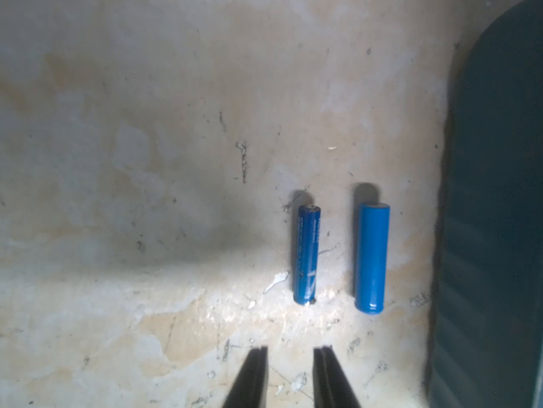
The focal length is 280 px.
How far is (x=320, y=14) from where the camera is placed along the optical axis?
0.117 meters

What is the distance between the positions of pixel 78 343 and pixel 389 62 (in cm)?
17.9

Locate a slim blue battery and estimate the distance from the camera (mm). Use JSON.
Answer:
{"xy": [306, 253], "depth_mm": 125}

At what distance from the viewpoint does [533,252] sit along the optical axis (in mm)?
80

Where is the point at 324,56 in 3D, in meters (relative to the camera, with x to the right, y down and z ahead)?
(0.023, -0.060, 0.120)

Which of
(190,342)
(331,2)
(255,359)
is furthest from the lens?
(190,342)

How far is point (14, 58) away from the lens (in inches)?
4.37

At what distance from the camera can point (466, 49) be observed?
0.407 feet

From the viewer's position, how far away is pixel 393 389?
154mm

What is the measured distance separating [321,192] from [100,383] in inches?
5.01

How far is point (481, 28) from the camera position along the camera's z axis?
0.123m

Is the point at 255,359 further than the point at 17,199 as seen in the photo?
No

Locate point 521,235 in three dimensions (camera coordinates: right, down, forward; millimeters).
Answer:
(82, 10, 85)

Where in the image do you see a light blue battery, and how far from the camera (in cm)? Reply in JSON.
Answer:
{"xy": [372, 257], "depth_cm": 12.6}

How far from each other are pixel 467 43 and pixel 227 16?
11.0 centimetres

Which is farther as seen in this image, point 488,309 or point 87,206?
point 87,206

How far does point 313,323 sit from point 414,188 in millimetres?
81

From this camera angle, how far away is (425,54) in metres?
0.123

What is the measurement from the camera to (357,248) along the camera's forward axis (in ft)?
0.448
